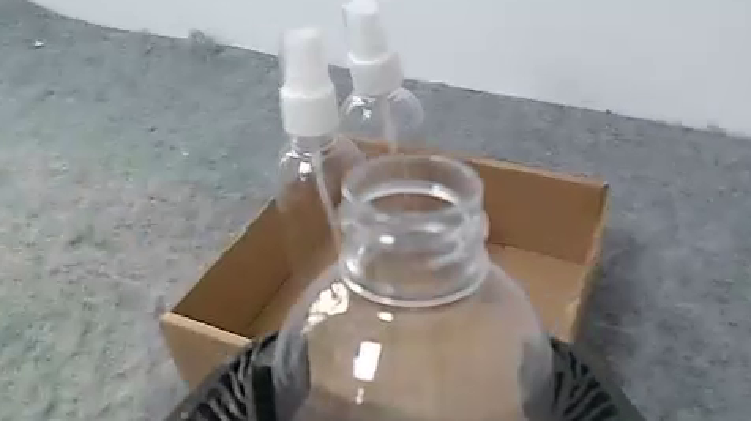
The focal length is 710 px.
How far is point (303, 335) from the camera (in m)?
0.11
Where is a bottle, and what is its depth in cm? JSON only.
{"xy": [414, 365], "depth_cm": 10.1}
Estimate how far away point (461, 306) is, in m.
0.10
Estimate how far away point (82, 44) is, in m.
0.62
